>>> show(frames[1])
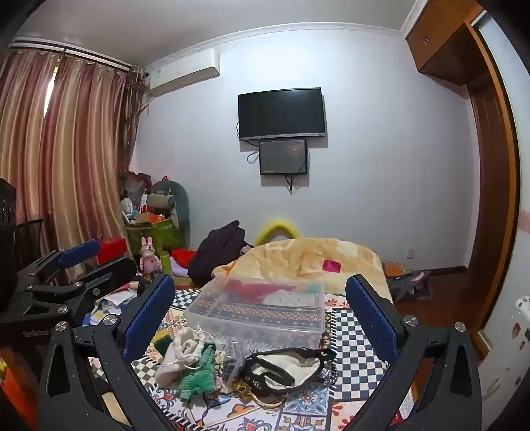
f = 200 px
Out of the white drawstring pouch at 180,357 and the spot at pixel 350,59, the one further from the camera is the spot at pixel 350,59.
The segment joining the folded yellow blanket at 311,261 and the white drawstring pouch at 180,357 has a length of 0.76 m.
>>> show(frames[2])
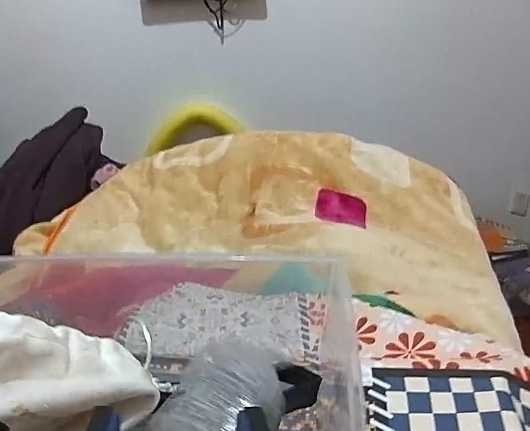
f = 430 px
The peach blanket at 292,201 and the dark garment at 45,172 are 0.50 m apart.
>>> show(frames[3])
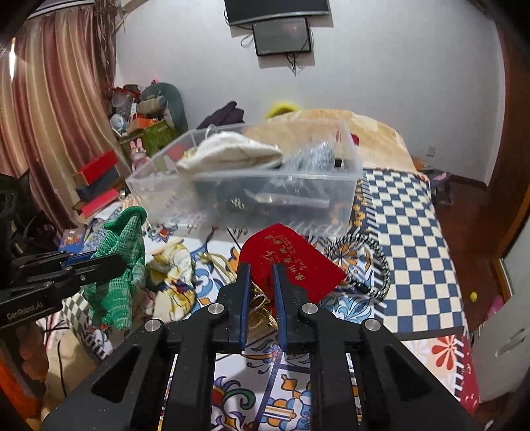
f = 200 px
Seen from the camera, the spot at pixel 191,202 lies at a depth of 0.21 m.
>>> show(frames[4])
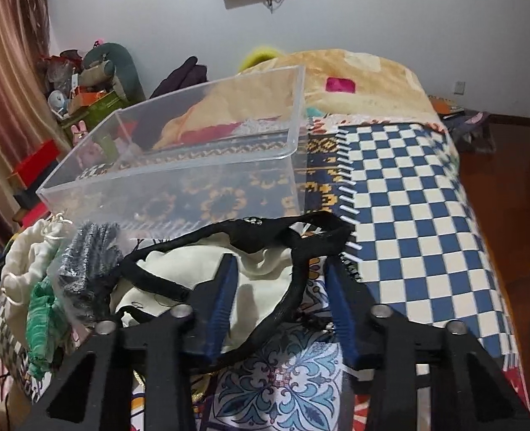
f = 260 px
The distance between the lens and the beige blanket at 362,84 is 0.63 m.
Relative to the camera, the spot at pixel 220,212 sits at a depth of 0.16 m.
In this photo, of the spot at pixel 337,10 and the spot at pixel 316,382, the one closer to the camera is the spot at pixel 316,382.
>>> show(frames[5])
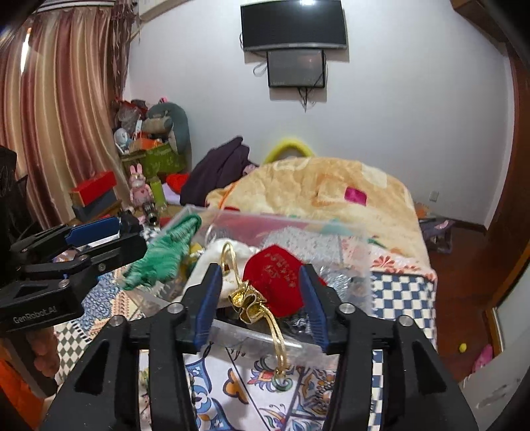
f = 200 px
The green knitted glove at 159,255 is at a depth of 0.18 m.
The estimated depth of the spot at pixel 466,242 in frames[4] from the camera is 0.14 m.
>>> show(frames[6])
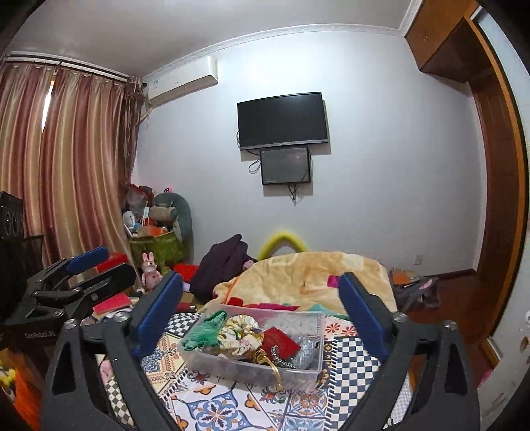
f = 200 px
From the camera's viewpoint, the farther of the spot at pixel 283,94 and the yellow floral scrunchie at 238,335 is the spot at pixel 283,94.
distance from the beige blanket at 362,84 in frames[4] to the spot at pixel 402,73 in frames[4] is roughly 0.16 m
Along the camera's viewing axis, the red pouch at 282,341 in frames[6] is 0.31 m out.
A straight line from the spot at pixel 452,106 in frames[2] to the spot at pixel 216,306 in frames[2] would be 1.50 m long.
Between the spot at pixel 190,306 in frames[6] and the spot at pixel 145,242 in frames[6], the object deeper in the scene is the spot at pixel 145,242 in frames[6].
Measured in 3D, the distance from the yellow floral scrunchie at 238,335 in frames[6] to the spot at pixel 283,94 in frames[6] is 1.78 m.
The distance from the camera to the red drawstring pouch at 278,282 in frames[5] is 0.17 m.
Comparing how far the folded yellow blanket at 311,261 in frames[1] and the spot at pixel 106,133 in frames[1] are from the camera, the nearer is the folded yellow blanket at 311,261 in frames[1].
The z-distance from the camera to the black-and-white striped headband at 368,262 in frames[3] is 0.17 m.
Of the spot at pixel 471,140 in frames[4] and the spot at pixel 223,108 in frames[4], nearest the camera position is the spot at pixel 223,108 in frames[4].
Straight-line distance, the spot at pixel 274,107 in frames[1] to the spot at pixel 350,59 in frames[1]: 0.92 m.
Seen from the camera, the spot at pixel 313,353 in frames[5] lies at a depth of 0.13 m.
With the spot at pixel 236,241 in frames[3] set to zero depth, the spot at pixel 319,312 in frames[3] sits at -0.14 m.
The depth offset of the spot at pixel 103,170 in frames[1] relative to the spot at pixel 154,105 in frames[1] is -0.38 m.
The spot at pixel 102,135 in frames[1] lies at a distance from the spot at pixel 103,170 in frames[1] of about 0.37 m.
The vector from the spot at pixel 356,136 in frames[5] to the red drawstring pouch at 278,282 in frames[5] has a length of 1.47 m.
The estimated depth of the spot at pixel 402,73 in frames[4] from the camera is 0.63 m.
